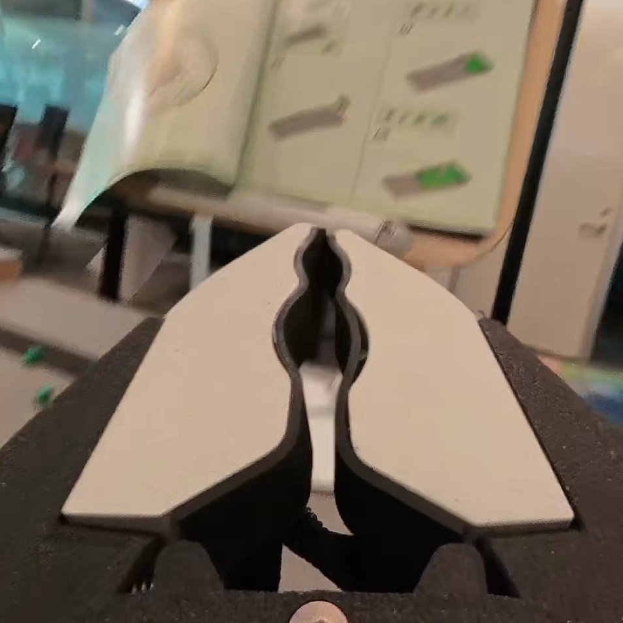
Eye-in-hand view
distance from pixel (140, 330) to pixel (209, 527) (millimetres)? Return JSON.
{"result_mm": 39}
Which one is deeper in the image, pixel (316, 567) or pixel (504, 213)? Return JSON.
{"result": "pixel (504, 213)"}
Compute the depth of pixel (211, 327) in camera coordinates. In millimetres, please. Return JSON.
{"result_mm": 94}
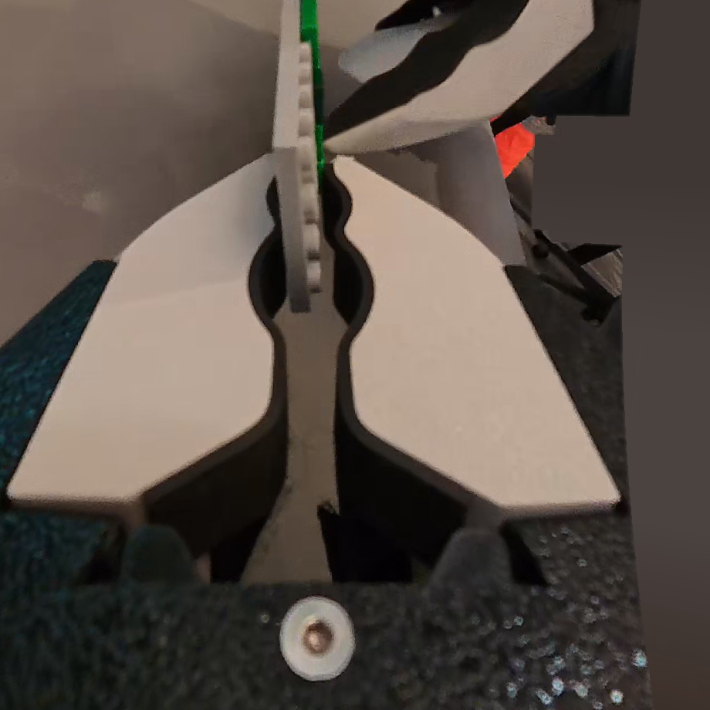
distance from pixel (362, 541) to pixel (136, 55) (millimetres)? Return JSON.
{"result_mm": 173}
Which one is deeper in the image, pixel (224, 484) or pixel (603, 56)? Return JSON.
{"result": "pixel (603, 56)"}
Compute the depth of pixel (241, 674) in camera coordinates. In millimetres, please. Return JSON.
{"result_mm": 54}
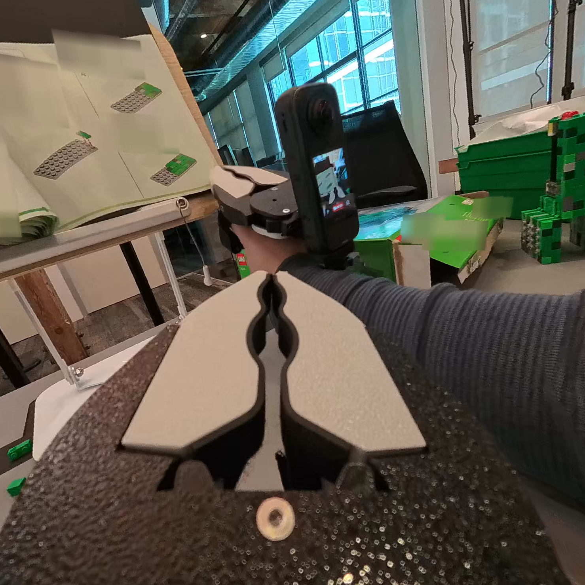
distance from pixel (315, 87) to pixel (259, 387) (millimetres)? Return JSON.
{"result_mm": 198}
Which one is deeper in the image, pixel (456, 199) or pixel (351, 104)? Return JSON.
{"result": "pixel (351, 104)"}
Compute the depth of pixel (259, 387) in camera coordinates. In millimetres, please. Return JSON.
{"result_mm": 75}
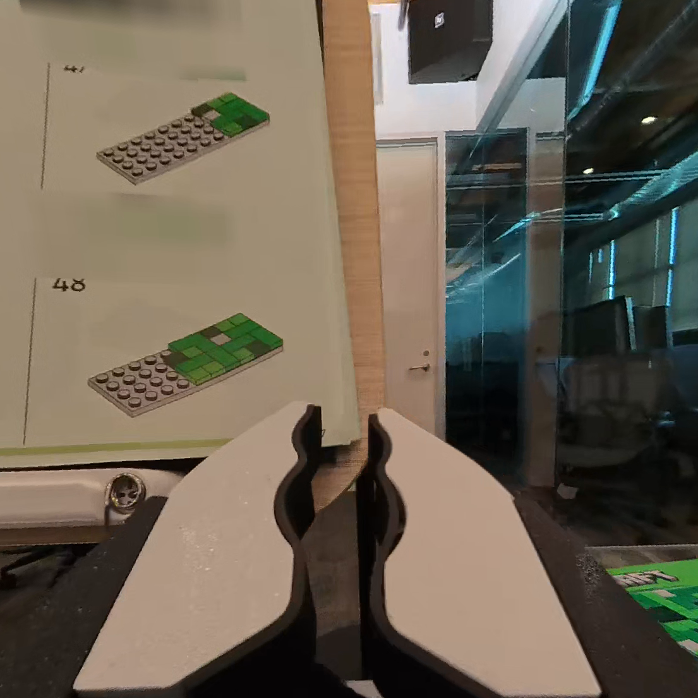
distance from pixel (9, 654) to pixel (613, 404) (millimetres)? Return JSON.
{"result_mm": 3412}
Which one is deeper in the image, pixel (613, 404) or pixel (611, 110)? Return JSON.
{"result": "pixel (611, 110)"}
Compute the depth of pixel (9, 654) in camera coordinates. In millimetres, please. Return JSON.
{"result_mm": 59}
